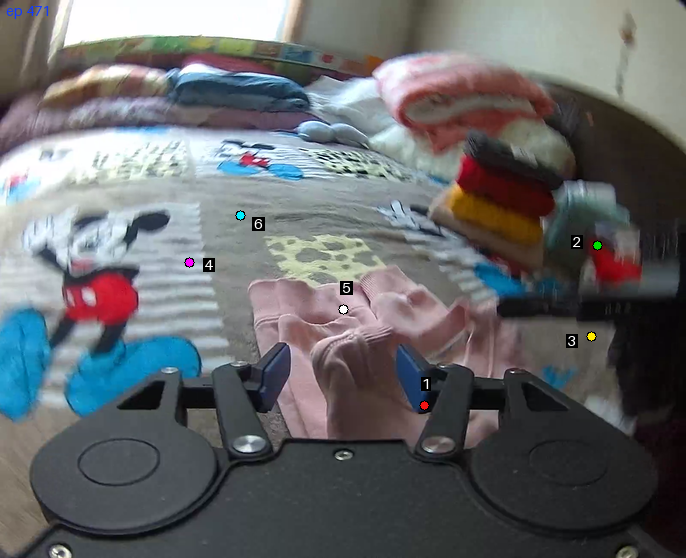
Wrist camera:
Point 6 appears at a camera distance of 44 cm.
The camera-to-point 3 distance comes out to 38 cm.
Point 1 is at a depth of 9 cm.
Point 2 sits 51 cm from the camera.
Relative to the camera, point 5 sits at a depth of 28 cm.
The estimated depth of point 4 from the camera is 32 cm.
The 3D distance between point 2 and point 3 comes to 26 cm.
